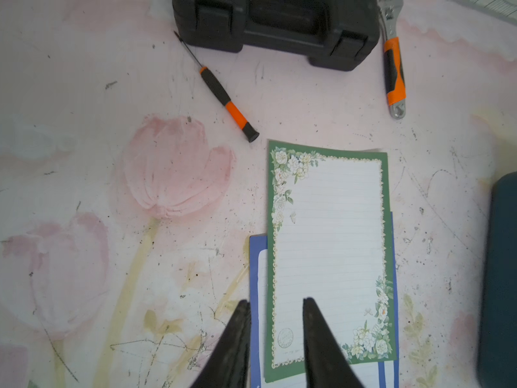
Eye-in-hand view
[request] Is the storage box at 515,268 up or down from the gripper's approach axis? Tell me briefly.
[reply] Move down.
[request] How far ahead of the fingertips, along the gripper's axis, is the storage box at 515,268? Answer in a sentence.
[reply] The gripper's remaining advance to be level with the storage box at 515,268 is 16 cm.
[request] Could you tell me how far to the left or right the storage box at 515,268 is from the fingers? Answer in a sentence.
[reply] The left-right offset of the storage box at 515,268 with respect to the end effector is 33 cm right.
